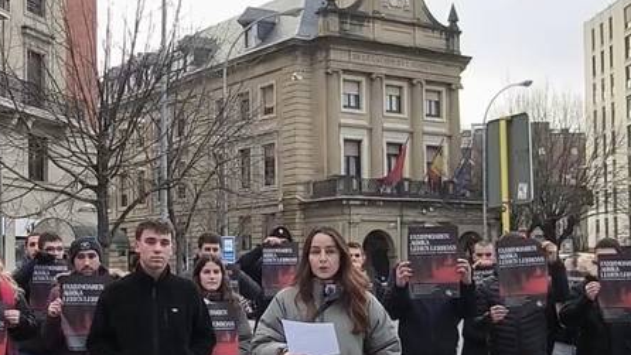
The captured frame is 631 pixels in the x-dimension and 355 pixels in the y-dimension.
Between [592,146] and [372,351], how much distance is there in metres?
49.4

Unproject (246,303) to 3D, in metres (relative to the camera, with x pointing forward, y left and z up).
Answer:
(9.73, 0.70, -1.28)

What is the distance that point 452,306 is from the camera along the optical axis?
26.3ft

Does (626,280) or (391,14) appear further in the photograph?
(391,14)

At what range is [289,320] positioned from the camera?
18.3 ft

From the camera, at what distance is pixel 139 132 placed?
21764mm

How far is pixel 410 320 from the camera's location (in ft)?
26.0

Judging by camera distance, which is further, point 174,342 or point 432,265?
point 432,265

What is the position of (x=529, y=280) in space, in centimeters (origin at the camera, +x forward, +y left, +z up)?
(782, -171, -83)

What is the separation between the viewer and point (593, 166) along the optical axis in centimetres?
5224

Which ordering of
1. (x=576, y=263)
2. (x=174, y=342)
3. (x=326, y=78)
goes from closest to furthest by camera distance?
(x=174, y=342) → (x=576, y=263) → (x=326, y=78)

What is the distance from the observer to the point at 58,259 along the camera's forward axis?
334 inches

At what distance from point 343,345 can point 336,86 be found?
54133 millimetres

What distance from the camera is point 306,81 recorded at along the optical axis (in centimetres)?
5900

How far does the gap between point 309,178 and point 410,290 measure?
51.6 m

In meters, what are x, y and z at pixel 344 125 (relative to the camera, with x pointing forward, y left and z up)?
(59.88, -1.77, 3.23)

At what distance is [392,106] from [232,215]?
1268cm

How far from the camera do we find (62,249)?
865 centimetres

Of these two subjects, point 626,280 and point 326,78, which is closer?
point 626,280

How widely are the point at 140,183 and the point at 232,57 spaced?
37.1 meters

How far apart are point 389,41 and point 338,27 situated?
3993 mm

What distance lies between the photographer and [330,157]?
59.3 metres

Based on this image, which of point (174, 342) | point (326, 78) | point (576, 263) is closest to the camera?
point (174, 342)
